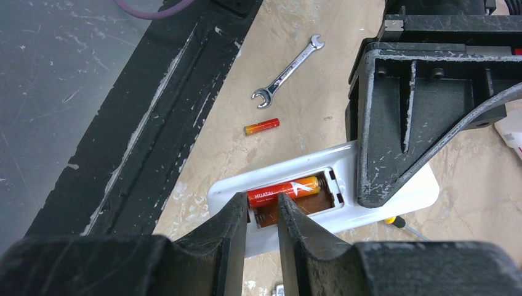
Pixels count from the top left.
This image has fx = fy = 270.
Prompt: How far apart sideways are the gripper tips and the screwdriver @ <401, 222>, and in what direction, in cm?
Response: Right: 17.3 centimeters

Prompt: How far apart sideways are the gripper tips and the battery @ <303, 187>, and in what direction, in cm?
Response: Right: 2.3 centimeters

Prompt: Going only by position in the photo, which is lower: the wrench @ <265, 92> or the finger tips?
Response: The finger tips

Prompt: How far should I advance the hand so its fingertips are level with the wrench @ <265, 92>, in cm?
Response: About 20.2 centimeters

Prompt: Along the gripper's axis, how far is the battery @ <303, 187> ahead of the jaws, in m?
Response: About 0.007 meters

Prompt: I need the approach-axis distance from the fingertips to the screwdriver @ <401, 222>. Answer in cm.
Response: About 8.2 centimeters

